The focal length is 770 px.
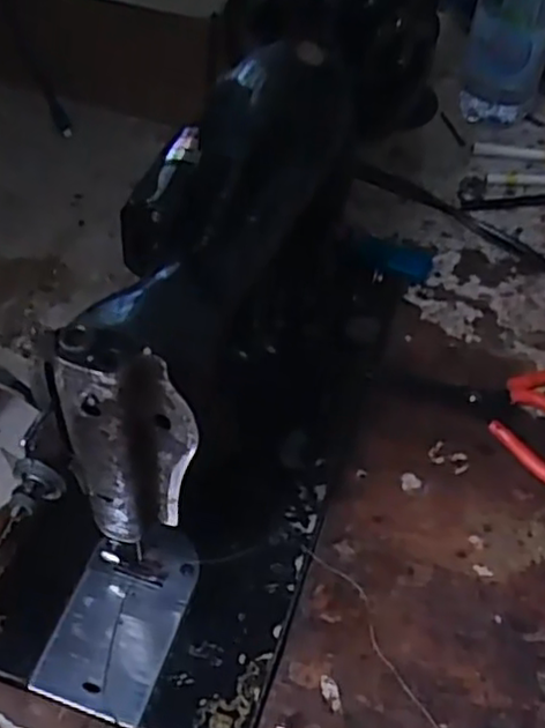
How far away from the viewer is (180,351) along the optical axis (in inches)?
20.29

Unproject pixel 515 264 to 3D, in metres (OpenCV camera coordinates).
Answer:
(0.182, -0.073, 0.610)

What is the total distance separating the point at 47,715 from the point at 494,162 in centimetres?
55.9

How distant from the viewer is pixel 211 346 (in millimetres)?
527

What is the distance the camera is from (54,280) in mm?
570

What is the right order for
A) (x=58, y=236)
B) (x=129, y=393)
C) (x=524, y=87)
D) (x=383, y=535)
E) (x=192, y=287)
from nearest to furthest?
1. (x=129, y=393)
2. (x=383, y=535)
3. (x=192, y=287)
4. (x=58, y=236)
5. (x=524, y=87)

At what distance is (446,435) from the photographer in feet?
1.657

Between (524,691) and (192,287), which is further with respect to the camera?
(192,287)

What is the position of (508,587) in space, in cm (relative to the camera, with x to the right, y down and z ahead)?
(13.5, 13.0, 44.2)

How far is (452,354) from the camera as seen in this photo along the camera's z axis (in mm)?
556

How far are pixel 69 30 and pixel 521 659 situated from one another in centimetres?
57.5

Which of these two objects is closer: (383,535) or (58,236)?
(383,535)

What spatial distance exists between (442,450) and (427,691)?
15.7 centimetres

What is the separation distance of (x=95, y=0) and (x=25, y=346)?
29.4cm

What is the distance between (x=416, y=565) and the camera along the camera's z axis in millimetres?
447

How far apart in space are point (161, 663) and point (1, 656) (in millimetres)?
87

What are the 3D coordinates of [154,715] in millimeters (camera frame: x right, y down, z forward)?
(-62, 184, 380)

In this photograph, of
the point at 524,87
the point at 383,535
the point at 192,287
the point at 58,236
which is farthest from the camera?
the point at 524,87

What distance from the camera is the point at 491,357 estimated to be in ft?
1.821

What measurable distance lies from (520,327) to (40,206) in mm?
378

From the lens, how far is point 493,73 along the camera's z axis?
689 mm

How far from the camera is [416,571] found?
1.459 ft
